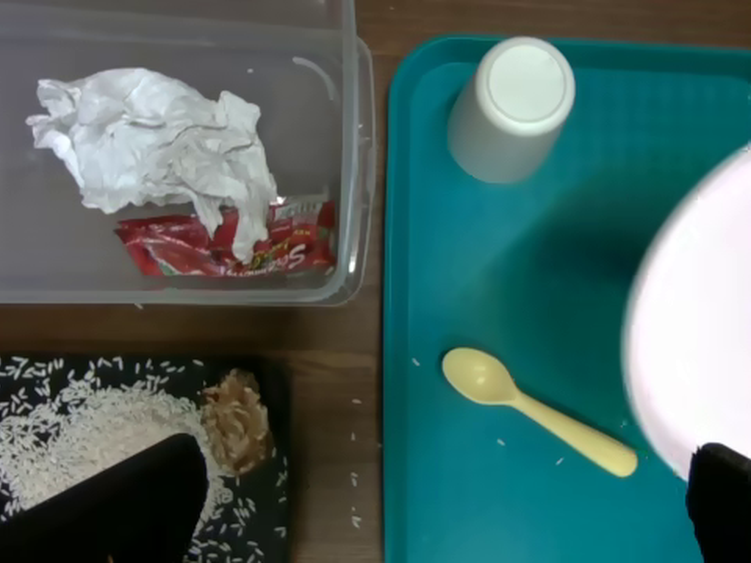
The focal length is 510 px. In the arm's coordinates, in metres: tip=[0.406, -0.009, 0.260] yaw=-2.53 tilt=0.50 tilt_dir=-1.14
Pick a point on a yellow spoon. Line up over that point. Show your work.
Yellow spoon: pixel (476, 374)
Going straight down, the gripper lands at: (409, 343)
Error right in the image ≈ 0.046 m
Error up in the image ≈ -0.020 m
Image right, in the arm's axes = (cos(yaw), sin(yaw)) = (cos(-2.53), sin(-2.53)) = (-0.819, -0.574)
Image up, in the arm's axes = (-sin(yaw), cos(yaw)) = (0.574, -0.819)
Move = error right × image right + error up × image up = 0.046 × (-0.819, -0.574) + (-0.020) × (0.574, -0.819) = (-0.049, -0.010) m
New position = tip + move = (0.406, -0.009) + (-0.049, -0.010) = (0.357, -0.019) m
Length of the move = √((-0.049)² + (-0.010)²) = 0.050 m
Lined up already (within 0.02 m)? 0.050 ≥ 0.02, so no
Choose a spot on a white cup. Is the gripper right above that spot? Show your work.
White cup: pixel (515, 100)
Going straight down, the gripper lands at: (409, 343)
Error right in the image ≈ 0.054 m
Error up in the image ≈ 0.141 m
Image right, in the arm's axes = (cos(yaw), sin(yaw)) = (cos(-2.53), sin(-2.53)) = (-0.819, -0.574)
Image up, in the arm's axes = (-sin(yaw), cos(yaw)) = (0.574, -0.819)
Move = error right × image right + error up × image up = 0.054 × (-0.819, -0.574) + 0.141 × (0.574, -0.819) = (0.037, -0.146) m
New position = tip + move = (0.406, -0.009) + (0.037, -0.146) = (0.443, -0.155) m
Length of the move = √(0.037² + (-0.146)²) = 0.151 m
Lined up (within 0.02 m)? 0.151 ≥ 0.02, so no
